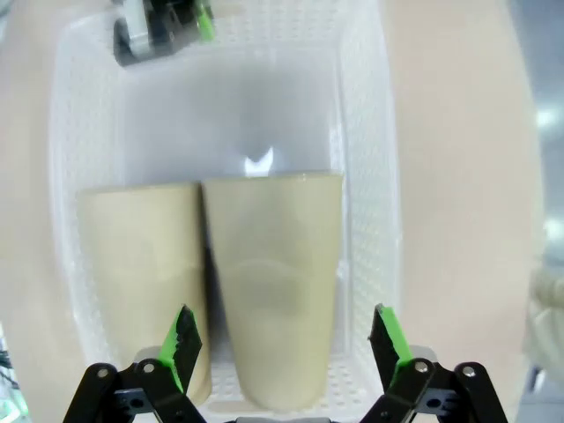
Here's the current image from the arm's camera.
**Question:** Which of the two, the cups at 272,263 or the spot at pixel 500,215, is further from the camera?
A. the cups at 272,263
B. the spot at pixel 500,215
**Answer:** B.

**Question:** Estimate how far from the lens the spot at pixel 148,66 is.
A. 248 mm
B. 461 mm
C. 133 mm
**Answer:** A.

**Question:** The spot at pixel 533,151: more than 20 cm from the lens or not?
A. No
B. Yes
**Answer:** B.

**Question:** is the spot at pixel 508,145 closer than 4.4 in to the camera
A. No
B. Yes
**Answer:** A.

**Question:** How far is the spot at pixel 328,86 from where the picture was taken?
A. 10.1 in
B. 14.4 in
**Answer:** A.

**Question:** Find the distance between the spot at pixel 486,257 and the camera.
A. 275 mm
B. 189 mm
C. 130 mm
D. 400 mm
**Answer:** A.

